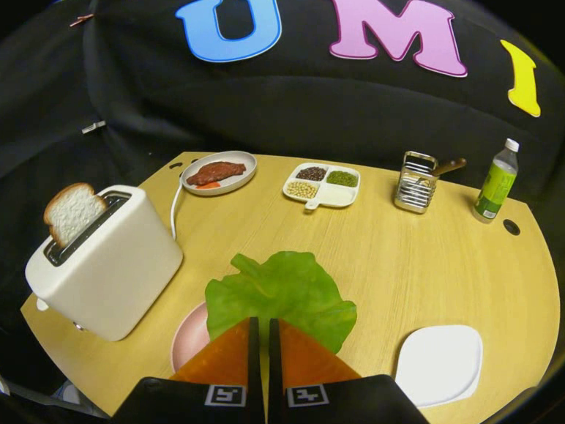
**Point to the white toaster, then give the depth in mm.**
<107, 261>, 216 mm

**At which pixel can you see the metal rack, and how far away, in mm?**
<416, 183>, 405 mm

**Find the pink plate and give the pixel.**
<187, 335>

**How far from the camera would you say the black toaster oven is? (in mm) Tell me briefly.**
I can't tell, because I don't see any black toaster oven.

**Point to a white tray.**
<440, 363>

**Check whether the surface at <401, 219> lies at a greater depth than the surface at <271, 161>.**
No.

